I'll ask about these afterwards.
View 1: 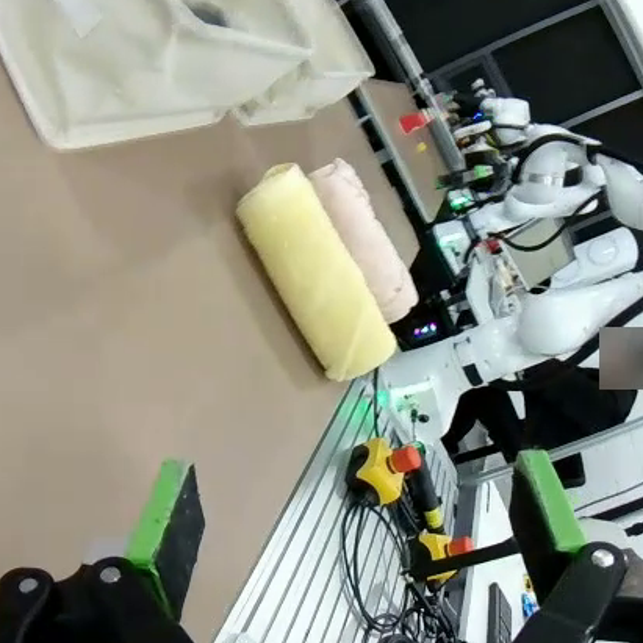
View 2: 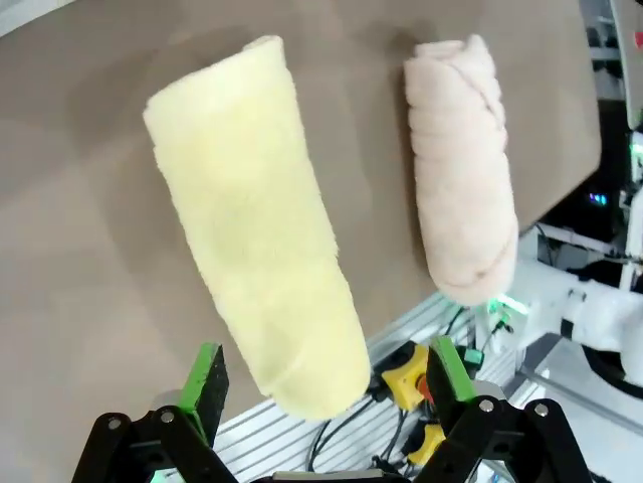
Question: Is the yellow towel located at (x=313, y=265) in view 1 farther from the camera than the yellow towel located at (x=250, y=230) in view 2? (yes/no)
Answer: yes

